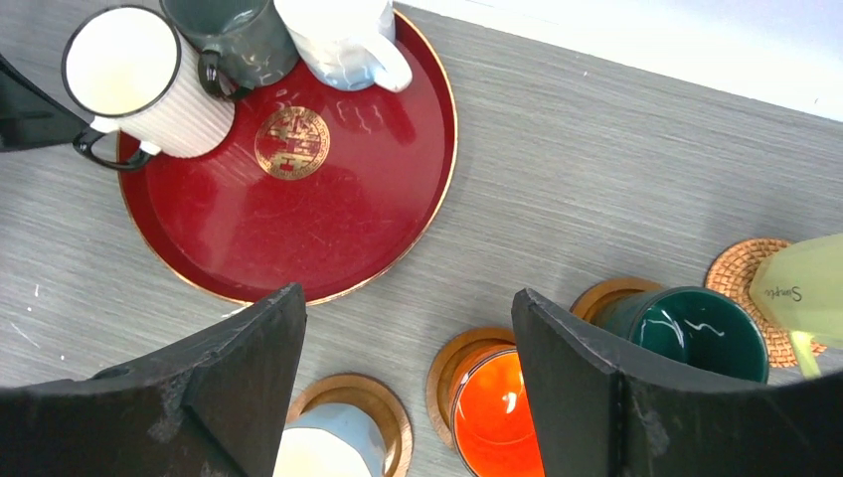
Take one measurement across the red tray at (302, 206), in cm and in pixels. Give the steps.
True span ≈ 28.4 cm
Opposite edges: (174, 272), (452, 98)
Apparent span = √((452 - 174)² + (272 - 98)²) = 328 px
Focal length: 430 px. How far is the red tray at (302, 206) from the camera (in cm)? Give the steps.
Distance = focal length × true span / apparent span = 430 × 28.4 / 328 = 37.2 cm
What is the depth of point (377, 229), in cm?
38.4
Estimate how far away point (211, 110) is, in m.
0.35
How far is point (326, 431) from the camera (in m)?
0.25
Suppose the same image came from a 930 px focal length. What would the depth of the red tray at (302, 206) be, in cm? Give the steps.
Distance = focal length × true span / apparent span = 930 × 28.4 / 328 = 80.5 cm
